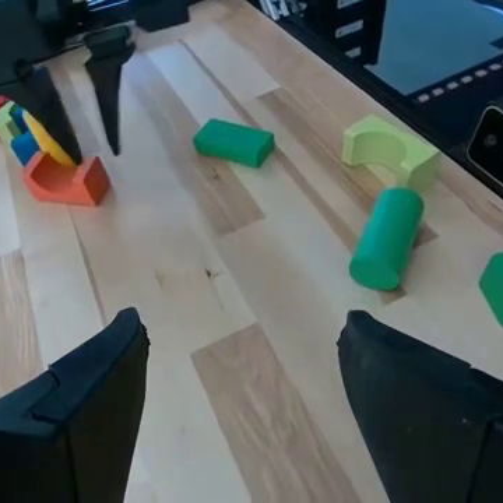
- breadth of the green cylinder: 0.028 metres.
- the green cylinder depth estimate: 0.257 metres.
